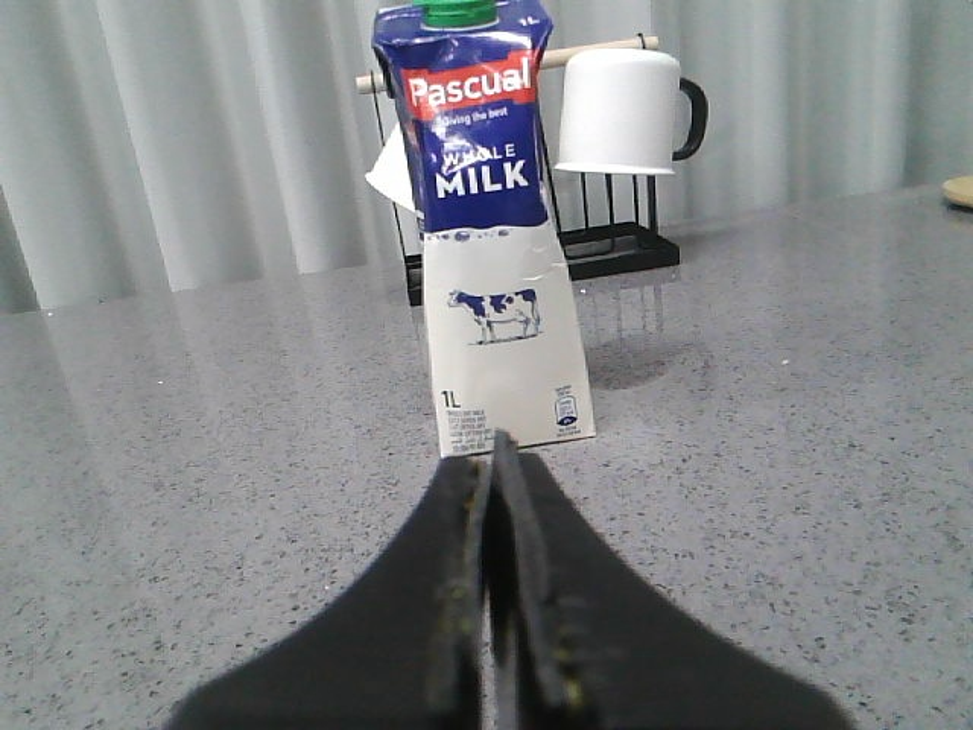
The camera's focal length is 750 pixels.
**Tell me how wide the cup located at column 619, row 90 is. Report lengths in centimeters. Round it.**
8

